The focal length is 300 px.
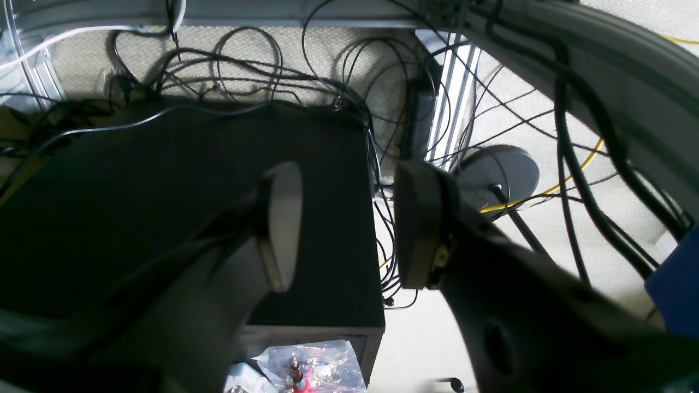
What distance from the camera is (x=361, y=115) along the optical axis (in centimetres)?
61.3

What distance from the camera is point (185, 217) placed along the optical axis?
0.358 meters

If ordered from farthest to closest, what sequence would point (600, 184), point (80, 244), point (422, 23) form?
point (600, 184) > point (422, 23) > point (80, 244)

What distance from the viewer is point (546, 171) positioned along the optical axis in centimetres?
74.9

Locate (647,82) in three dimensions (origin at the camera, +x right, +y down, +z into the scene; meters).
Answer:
(0.176, -0.071, 0.176)

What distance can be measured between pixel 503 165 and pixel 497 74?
8.76 inches

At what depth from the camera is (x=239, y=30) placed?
0.545 metres

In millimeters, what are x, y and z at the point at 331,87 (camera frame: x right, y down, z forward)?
(-49, -229, 606)

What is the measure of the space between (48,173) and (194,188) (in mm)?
200

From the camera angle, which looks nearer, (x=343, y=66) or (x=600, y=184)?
(x=343, y=66)

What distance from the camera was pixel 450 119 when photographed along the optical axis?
62.9 centimetres

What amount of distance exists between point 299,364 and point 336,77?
0.508 meters

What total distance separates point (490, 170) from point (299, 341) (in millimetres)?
631

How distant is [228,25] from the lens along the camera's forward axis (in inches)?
20.03

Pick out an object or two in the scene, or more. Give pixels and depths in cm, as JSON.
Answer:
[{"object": "black box", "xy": [136, 218], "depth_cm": 35.2}]

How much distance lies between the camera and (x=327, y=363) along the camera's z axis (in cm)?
29.2

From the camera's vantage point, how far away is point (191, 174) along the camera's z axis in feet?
1.380

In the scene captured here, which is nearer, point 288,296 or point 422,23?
point 288,296
